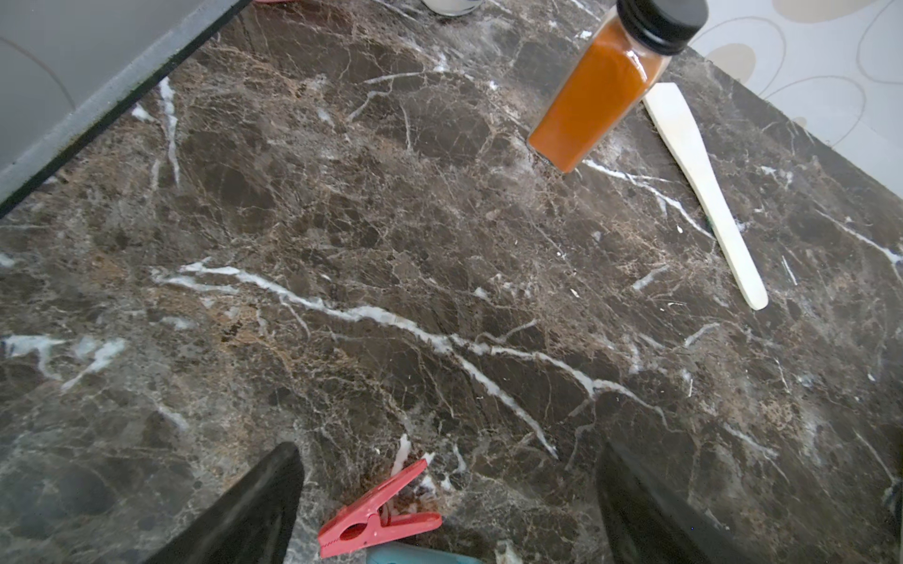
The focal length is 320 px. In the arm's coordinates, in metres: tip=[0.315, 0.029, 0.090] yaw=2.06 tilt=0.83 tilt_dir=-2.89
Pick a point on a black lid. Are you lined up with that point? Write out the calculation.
Black lid: pixel (663, 24)
Going straight down, the gripper lands at: (410, 432)
Error right in the picture ≈ 0.102 m
Error up in the picture ≈ 0.174 m
Picture right, in the arm's axes = (cos(yaw), sin(yaw)) = (cos(2.06), sin(2.06)) = (-0.470, 0.883)
Picture up, in the arm's axes = (-sin(yaw), cos(yaw)) = (-0.883, -0.470)
Move = error right × picture right + error up × picture up = 0.102 × (-0.470, 0.883) + 0.174 × (-0.883, -0.470) = (-0.202, 0.008) m
New position = tip + move = (0.315, 0.029) + (-0.202, 0.008) = (0.113, 0.037) m
Length of the move = √((-0.202)² + 0.008²) = 0.202 m
Lined up (within 0.02 m)? 0.202 ≥ 0.02, so no
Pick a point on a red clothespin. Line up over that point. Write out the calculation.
Red clothespin: pixel (362, 527)
Going straight down, the gripper lands at: (410, 432)
Error right in the picture ≈ -0.022 m
Error up in the picture ≈ -0.036 m
Picture right, in the arm's axes = (cos(yaw), sin(yaw)) = (cos(2.06), sin(2.06)) = (-0.470, 0.883)
Picture up, in the arm's axes = (-sin(yaw), cos(yaw)) = (-0.883, -0.470)
Move = error right × picture right + error up × picture up = -0.022 × (-0.470, 0.883) + (-0.036) × (-0.883, -0.470) = (0.042, -0.003) m
New position = tip + move = (0.315, 0.029) + (0.042, -0.003) = (0.357, 0.026) m
Length of the move = √(0.042² + (-0.003)²) = 0.042 m
Lined up before the move (within 0.02 m)? 0.042 ≥ 0.02, so no
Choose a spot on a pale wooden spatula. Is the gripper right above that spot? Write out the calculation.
Pale wooden spatula: pixel (666, 104)
Going straight down, the gripper lands at: (410, 432)
Error right in the picture ≈ 0.232 m
Error up in the picture ≈ 0.258 m
Picture right, in the arm's axes = (cos(yaw), sin(yaw)) = (cos(2.06), sin(2.06)) = (-0.470, 0.883)
Picture up, in the arm's axes = (-sin(yaw), cos(yaw)) = (-0.883, -0.470)
Move = error right × picture right + error up × picture up = 0.232 × (-0.470, 0.883) + 0.258 × (-0.883, -0.470) = (-0.337, 0.084) m
New position = tip + move = (0.315, 0.029) + (-0.337, 0.084) = (-0.022, 0.113) m
Length of the move = √((-0.337)² + 0.084²) = 0.347 m
Lined up (within 0.02 m)? 0.347 ≥ 0.02, so no
